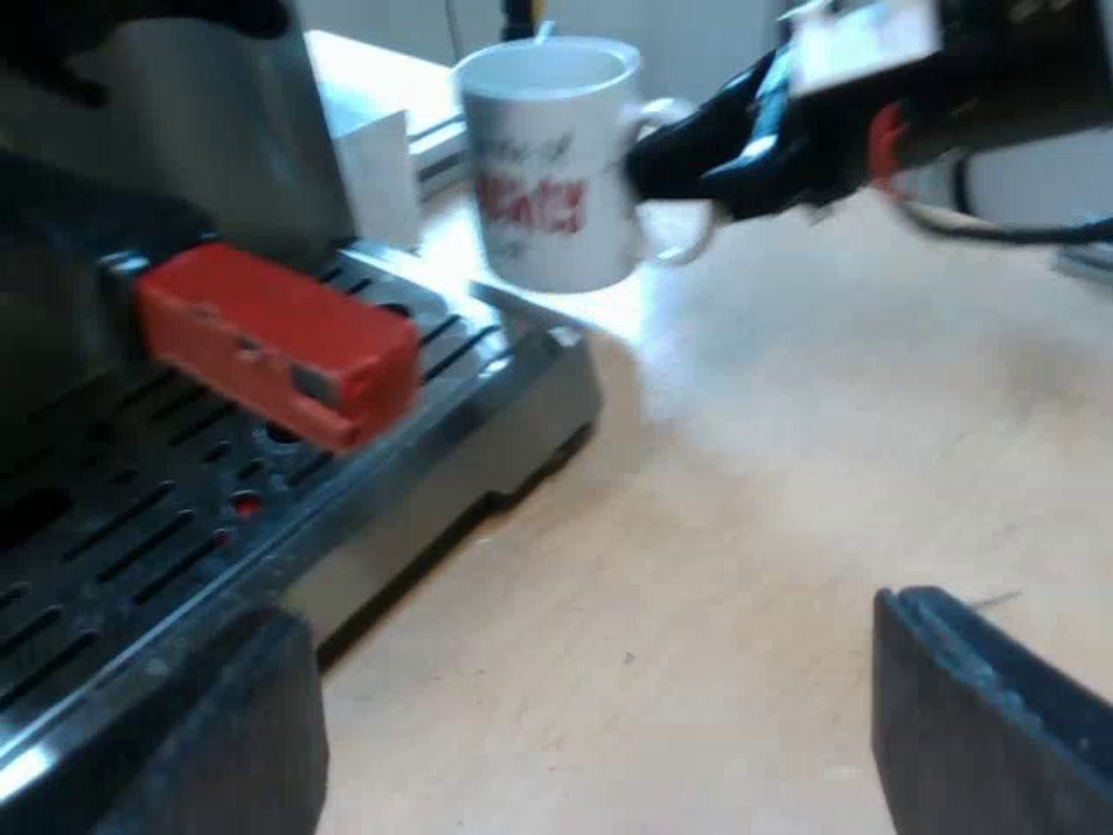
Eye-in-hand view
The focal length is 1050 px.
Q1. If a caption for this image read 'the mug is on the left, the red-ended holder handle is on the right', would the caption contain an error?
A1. Yes

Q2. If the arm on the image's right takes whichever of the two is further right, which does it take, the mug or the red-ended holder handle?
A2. The mug

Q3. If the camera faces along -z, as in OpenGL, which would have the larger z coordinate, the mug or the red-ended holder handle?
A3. The red-ended holder handle

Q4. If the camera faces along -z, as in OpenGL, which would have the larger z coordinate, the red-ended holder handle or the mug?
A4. The red-ended holder handle

